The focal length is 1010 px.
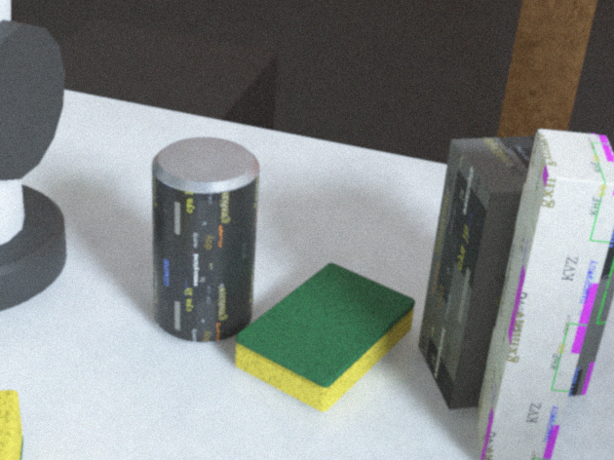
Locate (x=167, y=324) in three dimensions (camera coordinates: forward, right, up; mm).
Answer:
(656, -90, -61)

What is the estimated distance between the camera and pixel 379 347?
25.51 inches

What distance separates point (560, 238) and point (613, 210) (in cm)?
2.8

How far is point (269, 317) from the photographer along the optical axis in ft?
2.124

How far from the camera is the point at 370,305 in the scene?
0.665m

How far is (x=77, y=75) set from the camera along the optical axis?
188.8cm

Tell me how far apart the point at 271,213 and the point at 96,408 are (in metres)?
0.250

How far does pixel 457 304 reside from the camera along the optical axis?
1.958ft

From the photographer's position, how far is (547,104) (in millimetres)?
2317

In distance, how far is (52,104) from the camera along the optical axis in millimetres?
665

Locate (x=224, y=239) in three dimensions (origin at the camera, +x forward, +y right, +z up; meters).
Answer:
(0.616, -0.050, -0.006)

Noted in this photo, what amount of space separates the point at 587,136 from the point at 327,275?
23.2cm

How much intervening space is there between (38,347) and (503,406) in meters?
0.295

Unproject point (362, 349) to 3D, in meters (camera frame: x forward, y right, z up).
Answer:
(0.626, 0.034, -0.074)

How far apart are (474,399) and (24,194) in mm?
352

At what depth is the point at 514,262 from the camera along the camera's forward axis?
1.785ft

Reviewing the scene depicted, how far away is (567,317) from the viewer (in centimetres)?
51.8
